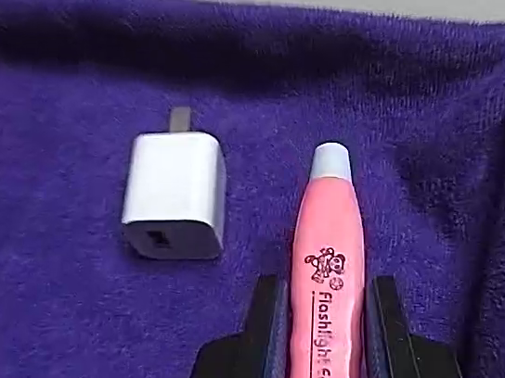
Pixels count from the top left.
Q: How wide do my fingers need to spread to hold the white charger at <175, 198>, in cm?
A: ~2.8 centimetres.
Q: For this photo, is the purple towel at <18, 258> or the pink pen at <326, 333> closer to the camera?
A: The pink pen.
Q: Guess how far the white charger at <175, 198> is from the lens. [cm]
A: ~14.9 centimetres.
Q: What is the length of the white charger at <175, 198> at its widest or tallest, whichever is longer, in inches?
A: ~1.8 inches.
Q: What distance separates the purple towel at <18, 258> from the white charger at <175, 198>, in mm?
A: ~68 millimetres.
